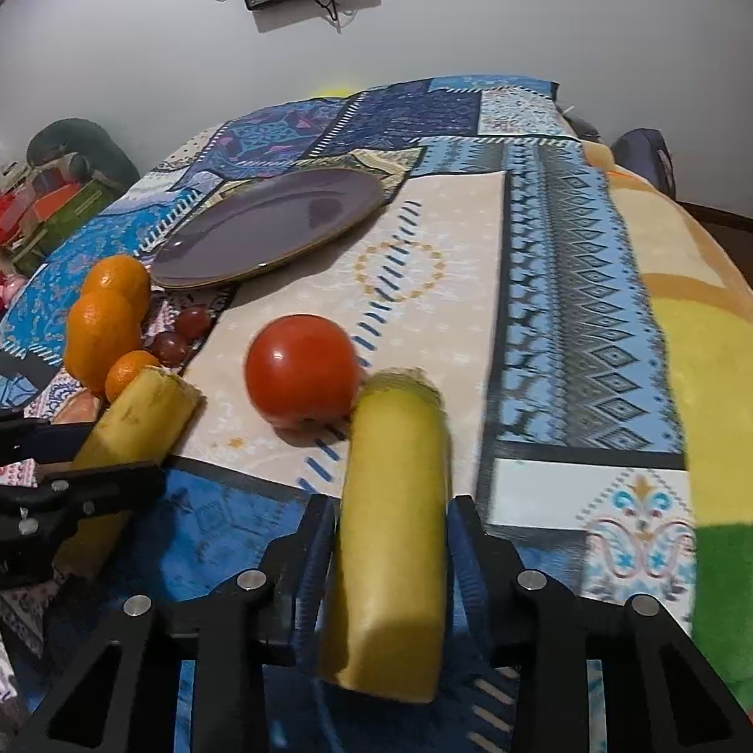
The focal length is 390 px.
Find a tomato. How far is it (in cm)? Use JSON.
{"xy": [302, 372], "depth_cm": 13.9}
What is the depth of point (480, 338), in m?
0.177
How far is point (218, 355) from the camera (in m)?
0.200
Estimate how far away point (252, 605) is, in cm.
6.9
